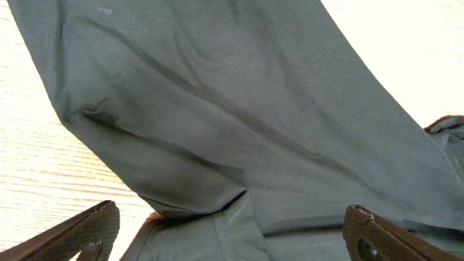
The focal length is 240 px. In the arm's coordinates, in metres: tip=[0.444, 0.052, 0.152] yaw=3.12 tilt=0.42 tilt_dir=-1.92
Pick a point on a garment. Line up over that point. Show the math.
Garment: at (220, 95)
Going straight down, the gripper lands at: (210, 153)
Offset right in the image: about 0.010 m
Offset up in the image: about 0.061 m
Image right, in the arm's axes = (cos(yaw), sin(yaw)) = (cos(3.12), sin(3.12)) = (-1.000, 0.022)
Image up, in the arm's axes = (-sin(yaw), cos(yaw)) = (-0.022, -1.000)
Move = offset right * image right + offset up * image up = 0.010 * (-1.000, 0.022) + 0.061 * (-0.022, -1.000) = (-0.011, -0.061) m
New position = tip + move = (0.444, 0.052) + (-0.011, -0.061) = (0.433, -0.009) m
Distance to move = sqrt((-0.011)^2 + (-0.061)^2) = 0.062 m
Lined up to begin with (within 0.02 m)? 0.062 >= 0.02, so no
